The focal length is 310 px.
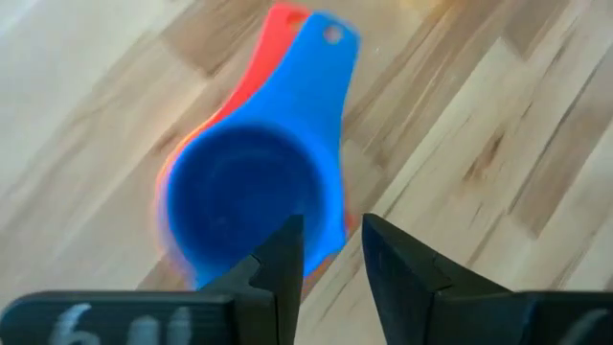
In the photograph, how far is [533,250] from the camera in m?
0.250

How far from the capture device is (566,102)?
0.256 m

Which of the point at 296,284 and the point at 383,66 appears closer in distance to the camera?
the point at 296,284

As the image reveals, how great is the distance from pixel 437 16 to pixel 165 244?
24.0 cm

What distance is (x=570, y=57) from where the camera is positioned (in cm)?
25.6

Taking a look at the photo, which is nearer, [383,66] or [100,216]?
[100,216]

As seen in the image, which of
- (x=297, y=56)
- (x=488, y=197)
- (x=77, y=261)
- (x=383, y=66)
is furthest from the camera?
(x=488, y=197)

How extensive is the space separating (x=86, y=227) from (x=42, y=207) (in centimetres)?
2.4

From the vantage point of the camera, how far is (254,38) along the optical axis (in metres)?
0.192

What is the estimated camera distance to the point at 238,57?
0.189 meters

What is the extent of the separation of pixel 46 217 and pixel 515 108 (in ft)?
1.064

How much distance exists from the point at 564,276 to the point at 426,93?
0.199m

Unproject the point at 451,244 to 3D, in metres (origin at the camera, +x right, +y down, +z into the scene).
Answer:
(0.107, 0.052, 0.231)

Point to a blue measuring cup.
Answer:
(254,195)

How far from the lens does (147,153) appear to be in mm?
178

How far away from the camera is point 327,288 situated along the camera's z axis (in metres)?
0.207

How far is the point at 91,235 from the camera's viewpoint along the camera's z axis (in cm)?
17.2

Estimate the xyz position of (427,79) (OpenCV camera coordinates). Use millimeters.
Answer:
(86, -69, 223)
